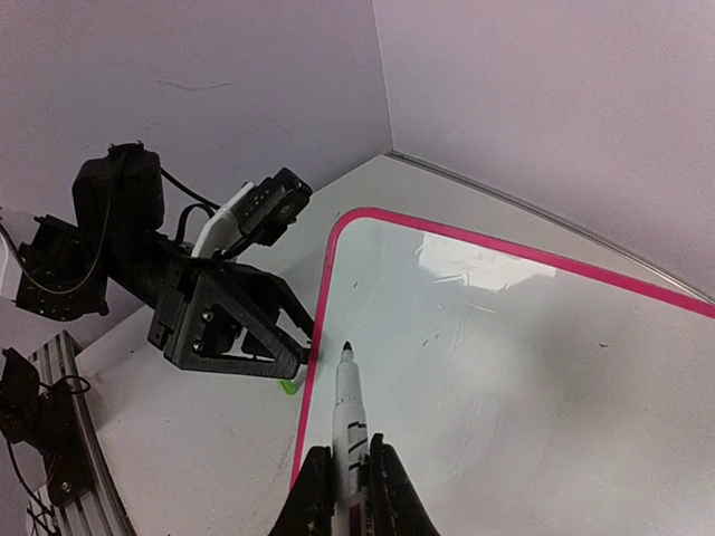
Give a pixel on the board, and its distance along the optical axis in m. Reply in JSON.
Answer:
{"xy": [503, 356], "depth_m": 0.185}

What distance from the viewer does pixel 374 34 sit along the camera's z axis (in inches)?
26.20

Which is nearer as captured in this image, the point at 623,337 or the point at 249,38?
the point at 623,337

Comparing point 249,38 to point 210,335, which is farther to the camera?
point 249,38

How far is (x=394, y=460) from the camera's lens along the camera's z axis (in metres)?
0.08

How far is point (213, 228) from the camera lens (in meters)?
0.26

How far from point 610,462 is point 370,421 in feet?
0.49

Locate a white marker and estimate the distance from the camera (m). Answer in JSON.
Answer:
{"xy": [350, 408], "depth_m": 0.106}

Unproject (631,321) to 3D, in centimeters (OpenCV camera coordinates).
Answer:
(13.4, 2.5, 14.8)

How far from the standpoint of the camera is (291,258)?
594 mm

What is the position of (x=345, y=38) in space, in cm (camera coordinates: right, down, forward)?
(-0.7, -43.1, 63.1)

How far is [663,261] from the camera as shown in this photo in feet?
1.48

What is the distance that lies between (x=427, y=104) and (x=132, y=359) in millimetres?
678

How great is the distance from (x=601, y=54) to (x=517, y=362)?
45.3cm

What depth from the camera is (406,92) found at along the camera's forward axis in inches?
27.86

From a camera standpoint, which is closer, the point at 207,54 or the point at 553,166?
the point at 207,54

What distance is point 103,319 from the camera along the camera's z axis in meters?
0.56

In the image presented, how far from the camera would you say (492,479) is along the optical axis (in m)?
0.19

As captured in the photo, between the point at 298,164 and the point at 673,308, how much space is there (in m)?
0.66
